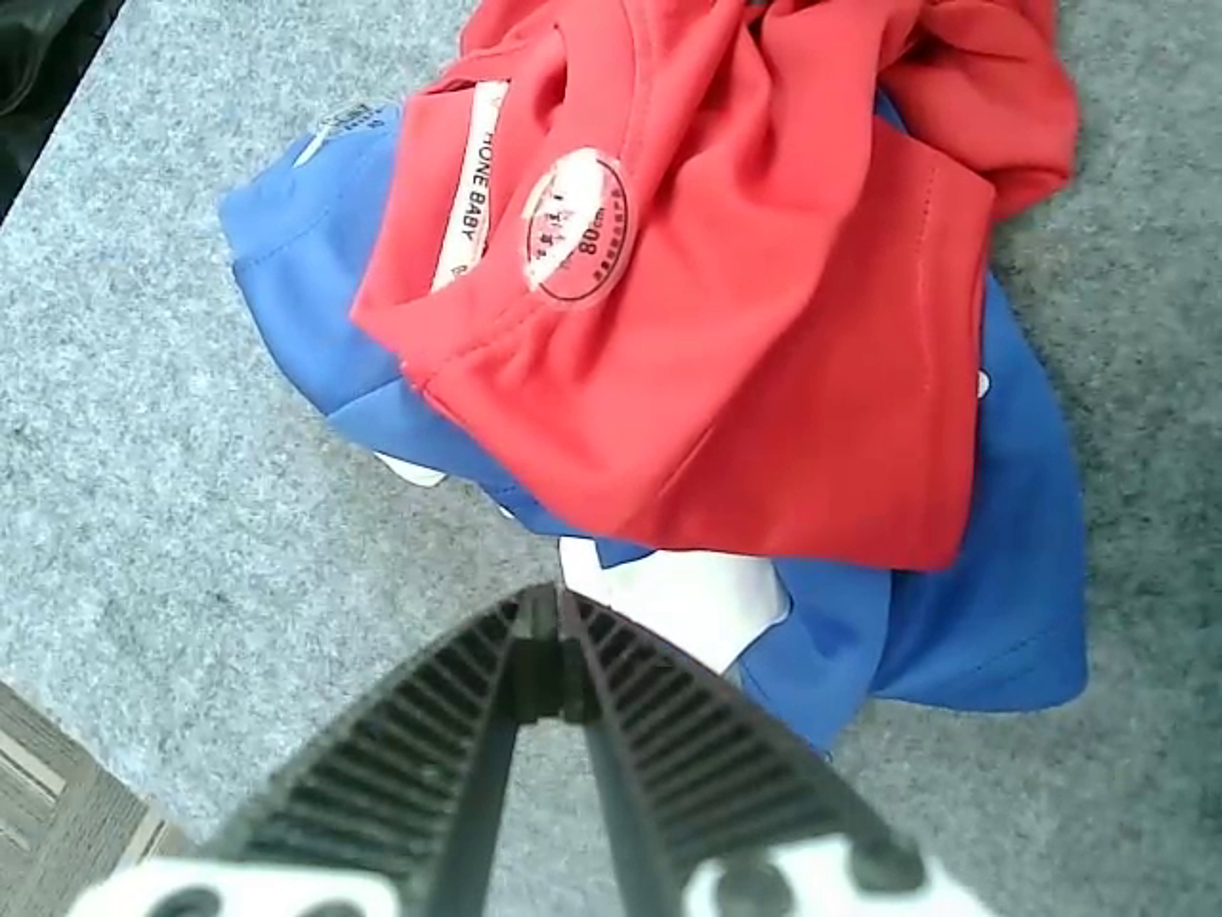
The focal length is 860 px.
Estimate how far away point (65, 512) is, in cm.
33.0
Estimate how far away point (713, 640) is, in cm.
24.0
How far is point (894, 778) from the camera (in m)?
0.267
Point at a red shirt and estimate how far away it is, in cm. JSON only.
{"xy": [726, 287], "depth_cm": 18.8}
